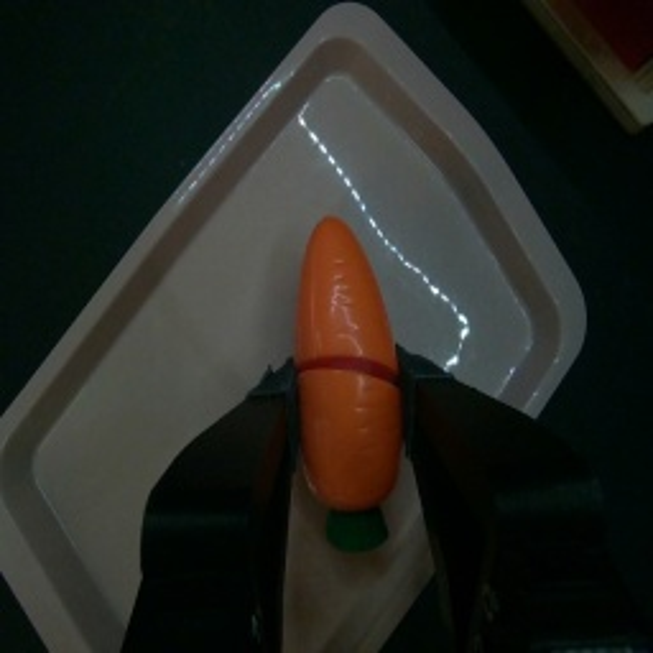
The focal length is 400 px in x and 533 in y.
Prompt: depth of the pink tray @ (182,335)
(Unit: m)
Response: The depth is 0.156 m.

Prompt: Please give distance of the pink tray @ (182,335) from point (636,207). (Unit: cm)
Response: 19.4 cm

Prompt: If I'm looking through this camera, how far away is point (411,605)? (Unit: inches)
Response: Somewhere near 5.9 in.

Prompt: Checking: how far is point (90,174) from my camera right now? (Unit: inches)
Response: Approximately 6.3 in.

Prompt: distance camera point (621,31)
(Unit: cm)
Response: Looks like 16.5 cm.

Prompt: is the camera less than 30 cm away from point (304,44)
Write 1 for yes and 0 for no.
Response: 1

